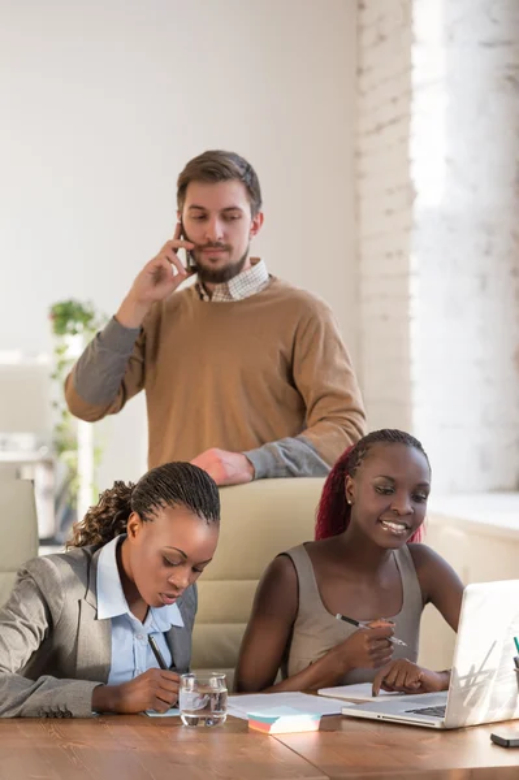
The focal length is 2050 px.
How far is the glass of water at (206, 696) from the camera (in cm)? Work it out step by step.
Endpoints: (203, 671), (203, 726)
Physical span ≈ 8.1 cm
Span in the image = 726 - 671 = 55 px
Depth = focal length × physical span / span in the image = 2050 × 8.1 / 55 = 301.9 cm
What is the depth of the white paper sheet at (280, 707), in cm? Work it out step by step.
Endpoints: (227, 708), (348, 702)
Physical span ≈ 18.8 cm
Span in the image = √((348 - 227)² + (708 - 702)²) = 121 px
Depth = focal length × physical span / span in the image = 2050 × 18.8 / 121 = 318.5 cm
